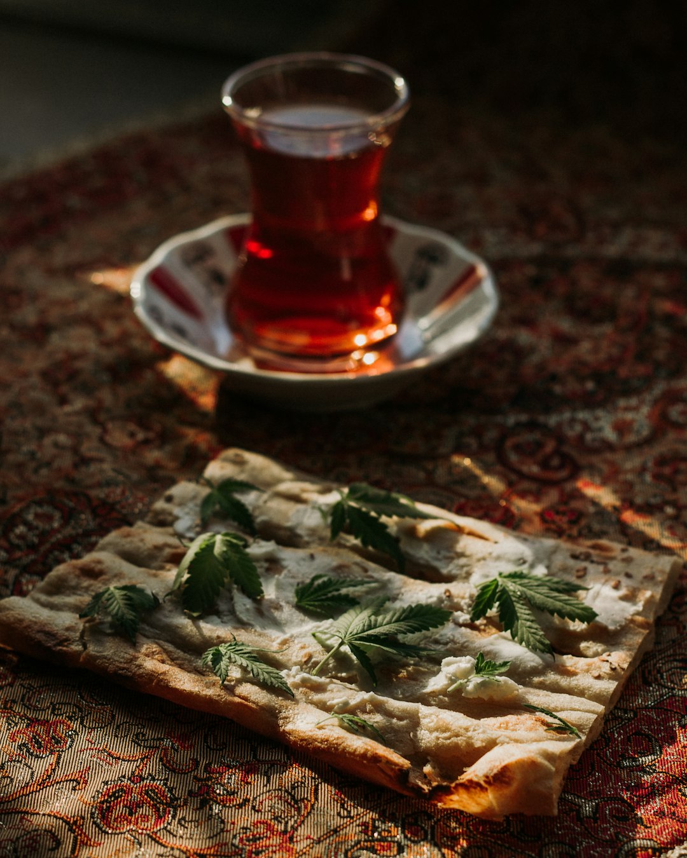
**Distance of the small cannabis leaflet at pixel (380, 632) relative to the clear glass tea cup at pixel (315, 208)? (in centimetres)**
I get 14.3 centimetres.

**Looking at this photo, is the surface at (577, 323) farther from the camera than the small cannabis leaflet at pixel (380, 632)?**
yes

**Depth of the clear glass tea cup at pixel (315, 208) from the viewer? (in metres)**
Depth: 0.436 metres.

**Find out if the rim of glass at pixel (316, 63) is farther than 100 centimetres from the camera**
no

